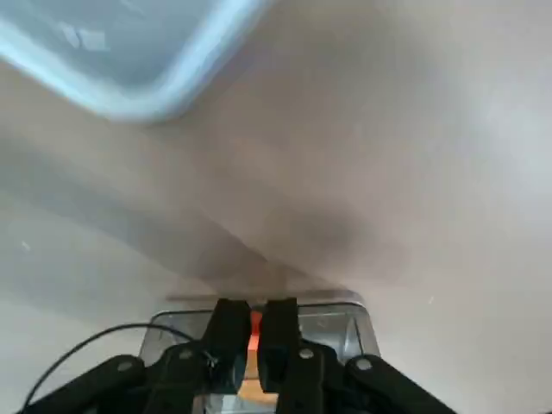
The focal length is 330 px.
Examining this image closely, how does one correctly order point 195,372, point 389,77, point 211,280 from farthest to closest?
1. point 211,280
2. point 389,77
3. point 195,372

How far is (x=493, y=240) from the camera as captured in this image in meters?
0.172

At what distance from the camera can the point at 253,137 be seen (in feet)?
0.431

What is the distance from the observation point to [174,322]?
196mm

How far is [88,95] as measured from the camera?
0.381ft

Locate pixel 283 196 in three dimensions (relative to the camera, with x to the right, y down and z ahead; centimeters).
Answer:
(0.2, -0.6, 15.0)

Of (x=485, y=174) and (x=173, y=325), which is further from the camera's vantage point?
(x=173, y=325)

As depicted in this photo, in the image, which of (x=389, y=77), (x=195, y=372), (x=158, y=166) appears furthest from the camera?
(x=158, y=166)

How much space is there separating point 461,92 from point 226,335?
122 mm

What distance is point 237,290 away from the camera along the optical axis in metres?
0.194

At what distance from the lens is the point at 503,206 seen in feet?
0.515

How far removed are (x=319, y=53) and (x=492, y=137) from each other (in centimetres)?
7.9

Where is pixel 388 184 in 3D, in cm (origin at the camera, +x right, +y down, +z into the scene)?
(4.9, -1.2, 14.7)

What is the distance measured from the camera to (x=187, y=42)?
107 mm

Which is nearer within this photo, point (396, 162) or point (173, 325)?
point (396, 162)

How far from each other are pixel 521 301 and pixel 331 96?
18.7cm

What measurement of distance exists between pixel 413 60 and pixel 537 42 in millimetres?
41

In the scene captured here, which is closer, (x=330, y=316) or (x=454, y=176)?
(x=454, y=176)

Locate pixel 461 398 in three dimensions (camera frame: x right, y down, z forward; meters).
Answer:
(0.168, 0.172, 0.304)

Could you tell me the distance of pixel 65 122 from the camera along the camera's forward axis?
0.411ft

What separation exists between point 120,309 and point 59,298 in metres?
0.034

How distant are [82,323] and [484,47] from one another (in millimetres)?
254

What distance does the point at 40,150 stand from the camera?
133 mm
